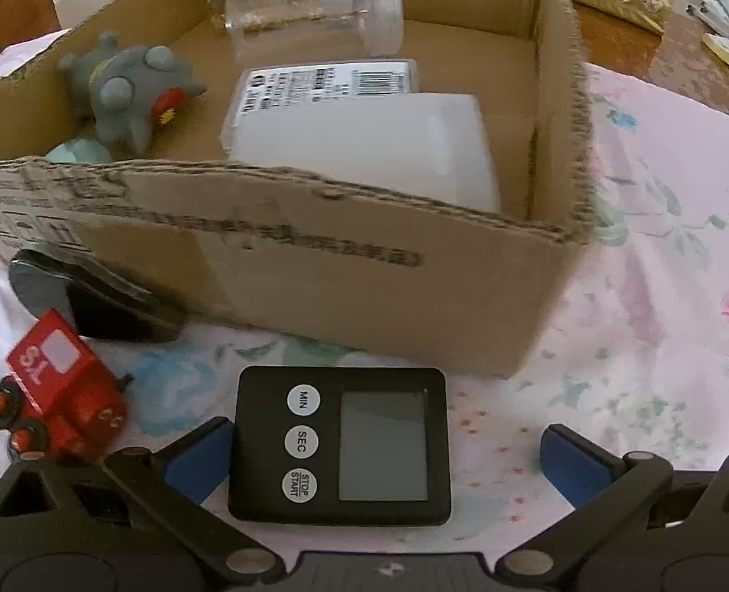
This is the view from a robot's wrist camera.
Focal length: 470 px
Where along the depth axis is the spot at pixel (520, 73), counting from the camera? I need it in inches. Around 9.5 inches.
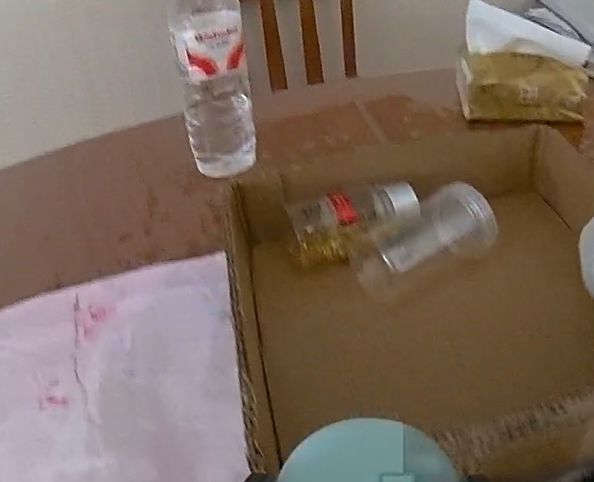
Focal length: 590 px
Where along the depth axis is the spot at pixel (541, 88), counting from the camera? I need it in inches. Around 21.6 inches.
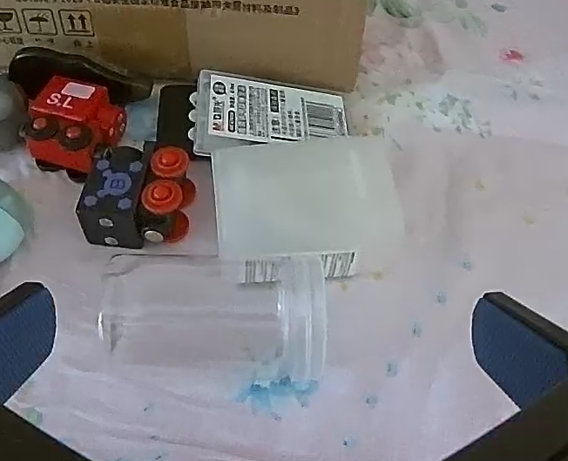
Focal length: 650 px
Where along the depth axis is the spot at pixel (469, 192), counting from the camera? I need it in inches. Around 13.5 inches.
